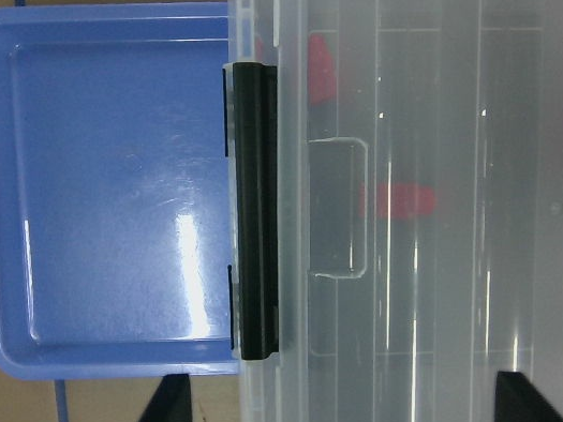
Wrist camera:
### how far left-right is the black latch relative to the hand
It's 45 mm left.

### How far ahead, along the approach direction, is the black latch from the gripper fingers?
Estimated 141 mm.

